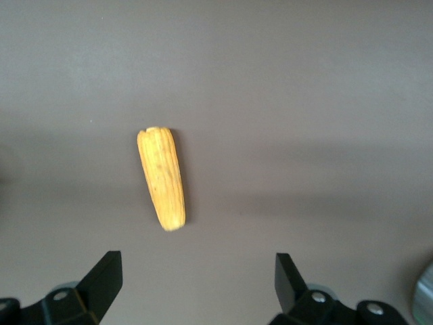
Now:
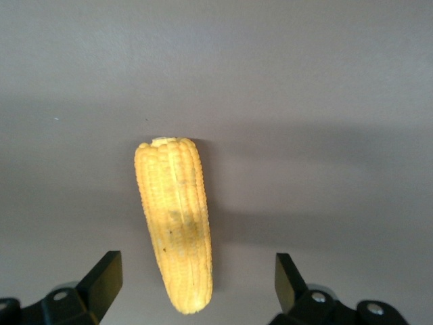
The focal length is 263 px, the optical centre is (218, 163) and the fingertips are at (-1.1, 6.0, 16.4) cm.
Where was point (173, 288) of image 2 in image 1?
[161, 213]
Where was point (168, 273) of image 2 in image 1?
[158, 203]
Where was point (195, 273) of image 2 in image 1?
[173, 203]
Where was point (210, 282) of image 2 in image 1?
[183, 211]
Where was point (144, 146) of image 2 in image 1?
[142, 132]
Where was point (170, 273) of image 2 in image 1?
[158, 204]
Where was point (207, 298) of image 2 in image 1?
[181, 220]
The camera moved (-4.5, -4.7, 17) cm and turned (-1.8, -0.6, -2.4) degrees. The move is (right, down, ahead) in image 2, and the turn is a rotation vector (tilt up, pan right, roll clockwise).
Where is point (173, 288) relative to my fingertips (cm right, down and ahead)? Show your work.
Same point in image 1: (161, 213)
Lens distortion: small
Without the rotation = (161, 213) rotated by (1.8, 0.6, 2.4) degrees = (162, 202)
Parallax in y = 202 - 288 = -86 px
Pixels from centre = 202 - 163 = 39 px
Depth = (focal length * move down - pixels from centre * move ahead) / parallax = (263 * (-4.7) - 39 * 17) / (-86) = (-1236.1 - 663) / (-86) = -1899.1 / (-86) = 22.1 cm
Right of the camera = (x - centre x) * depth / focal length = (173 - 218) * 22.1 / 263 = -3.8 cm
Down from the camera = (y - centre y) * depth / focal length = (288 - 163) * 22.1 / 263 = 10.5 cm
Offset = (right, down, depth) - fingertips = (-3.8, 10.5, 22.1) - (-1.1, 6.0, 16.4) = (-2.7, 4.5, 5.7) cm
Would closing now pinch that exact spot? no
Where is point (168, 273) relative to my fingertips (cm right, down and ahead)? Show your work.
Same point in image 1: (158, 203)
Lens distortion: small
Without the rotation = (158, 203) rotated by (1.8, 0.6, 2.4) degrees = (160, 192)
Parallax in y = 192 - 273 = -81 px
Pixels from centre = 192 - 163 = 29 px
Depth = (focal length * move down - pixels from centre * move ahead) / parallax = (263 * (-4.7) - 29 * 17) / (-81) = (-1236.1 - 493) / (-81) = -1729.1 / (-81) = 21.3 cm
Right of the camera = (x - centre x) * depth / focal length = (168 - 218) * 21.3 / 263 = -4.0 cm
Down from the camera = (y - centre y) * depth / focal length = (273 - 163) * 21.3 / 263 = 8.9 cm
Offset = (right, down, depth) - fingertips = (-4.0, 8.9, 21.3) - (-1.1, 6.0, 16.4) = (-2.9, 2.9, 4.9) cm
Would closing now pinch that exact spot? no
